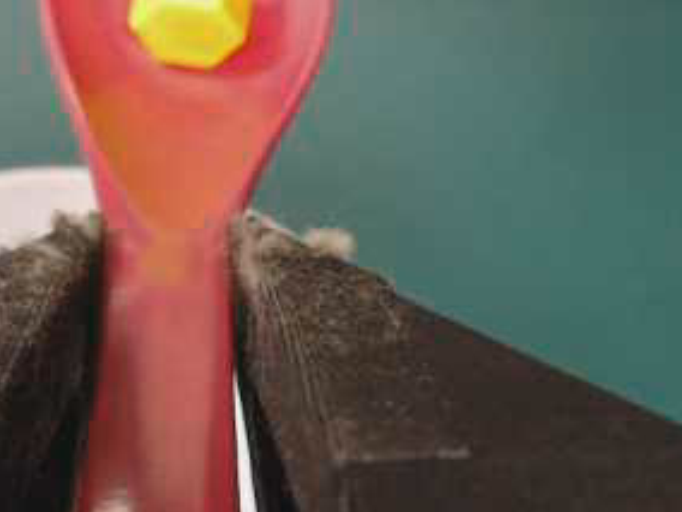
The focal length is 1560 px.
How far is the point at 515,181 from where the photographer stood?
1.497 ft

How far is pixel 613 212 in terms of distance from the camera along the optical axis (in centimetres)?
45.4

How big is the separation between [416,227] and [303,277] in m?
0.31

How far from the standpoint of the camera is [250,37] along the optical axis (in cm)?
18.9

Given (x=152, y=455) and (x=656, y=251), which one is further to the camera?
(x=656, y=251)

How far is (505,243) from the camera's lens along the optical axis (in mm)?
441

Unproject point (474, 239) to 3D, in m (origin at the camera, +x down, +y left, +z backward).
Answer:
(-0.005, -0.037, -0.441)

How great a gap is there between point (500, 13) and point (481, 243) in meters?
0.09

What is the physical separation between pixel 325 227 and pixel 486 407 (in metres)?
0.34

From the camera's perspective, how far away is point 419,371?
0.346 feet

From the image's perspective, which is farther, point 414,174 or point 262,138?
point 414,174

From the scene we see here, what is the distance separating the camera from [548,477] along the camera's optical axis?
8.7cm

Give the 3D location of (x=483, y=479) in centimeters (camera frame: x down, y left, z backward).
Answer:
(1.2, -0.8, -8.7)

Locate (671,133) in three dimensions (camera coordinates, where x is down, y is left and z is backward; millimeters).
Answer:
(-37, -98, -476)

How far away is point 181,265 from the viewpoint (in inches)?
5.78

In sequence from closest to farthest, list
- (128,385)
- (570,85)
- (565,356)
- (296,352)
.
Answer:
(296,352) < (128,385) < (565,356) < (570,85)

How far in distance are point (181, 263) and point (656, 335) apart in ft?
0.98

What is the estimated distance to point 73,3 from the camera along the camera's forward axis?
19.0 cm

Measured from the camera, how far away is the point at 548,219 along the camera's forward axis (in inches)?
17.68

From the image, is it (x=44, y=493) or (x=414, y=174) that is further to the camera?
(x=414, y=174)

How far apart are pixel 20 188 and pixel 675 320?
0.19 metres

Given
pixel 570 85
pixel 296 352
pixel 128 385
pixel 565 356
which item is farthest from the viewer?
pixel 570 85
